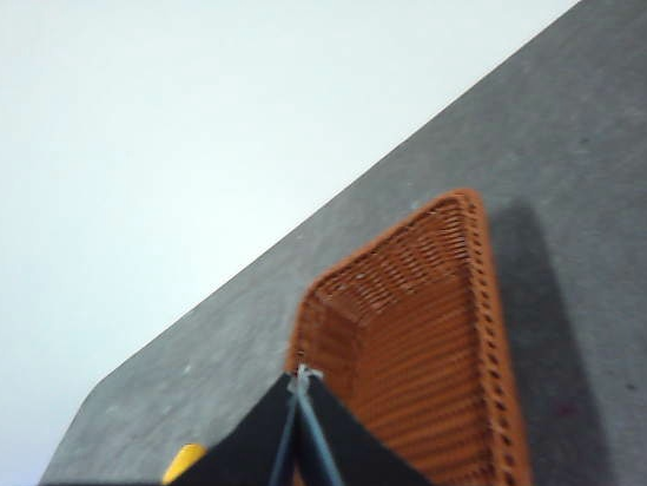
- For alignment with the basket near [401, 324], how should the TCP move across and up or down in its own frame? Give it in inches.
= 3.4 right, 5.1 down
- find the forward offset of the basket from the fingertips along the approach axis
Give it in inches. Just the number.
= 11.9
